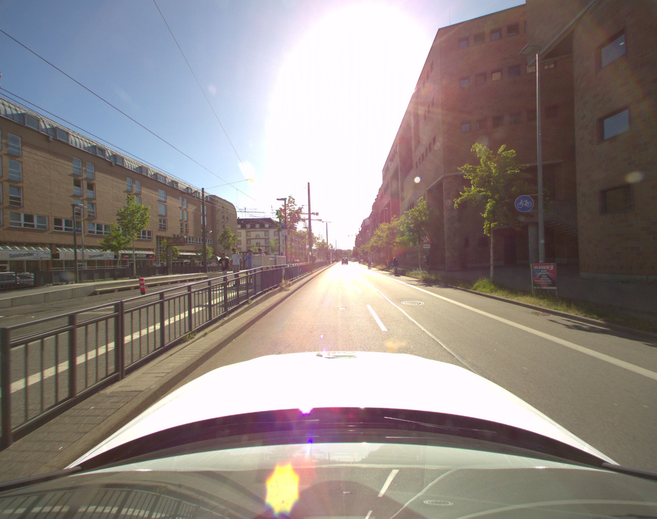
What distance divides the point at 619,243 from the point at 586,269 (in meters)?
2.02

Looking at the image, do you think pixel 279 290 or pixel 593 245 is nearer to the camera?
pixel 279 290

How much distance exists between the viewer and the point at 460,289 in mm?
12077

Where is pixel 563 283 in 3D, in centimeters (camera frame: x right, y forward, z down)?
(1073, 1143, 119)

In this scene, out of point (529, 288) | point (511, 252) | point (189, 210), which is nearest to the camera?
point (529, 288)

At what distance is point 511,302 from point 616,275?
7058mm

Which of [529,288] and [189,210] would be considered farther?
[189,210]

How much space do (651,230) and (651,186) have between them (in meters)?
1.75

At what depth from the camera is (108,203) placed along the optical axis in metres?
37.0

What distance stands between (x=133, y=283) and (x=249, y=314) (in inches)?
325

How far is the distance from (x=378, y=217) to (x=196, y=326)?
63275mm

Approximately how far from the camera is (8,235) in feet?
85.3

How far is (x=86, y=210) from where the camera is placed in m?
33.9

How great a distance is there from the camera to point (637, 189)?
10.3 meters

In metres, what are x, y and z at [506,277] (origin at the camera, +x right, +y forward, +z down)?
(10.47, 14.86, 1.16)

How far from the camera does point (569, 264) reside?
1876 cm

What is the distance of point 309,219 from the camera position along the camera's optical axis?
26.7m

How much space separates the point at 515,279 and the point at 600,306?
24.1 ft

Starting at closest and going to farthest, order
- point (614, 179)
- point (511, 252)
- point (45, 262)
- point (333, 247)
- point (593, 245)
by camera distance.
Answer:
point (614, 179) < point (593, 245) < point (511, 252) < point (45, 262) < point (333, 247)

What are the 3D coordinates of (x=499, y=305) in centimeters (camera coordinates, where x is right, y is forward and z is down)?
(547, 807, 154)

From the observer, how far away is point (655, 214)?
987cm

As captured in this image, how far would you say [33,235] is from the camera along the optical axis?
28.0 metres

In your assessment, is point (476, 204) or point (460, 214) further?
point (460, 214)
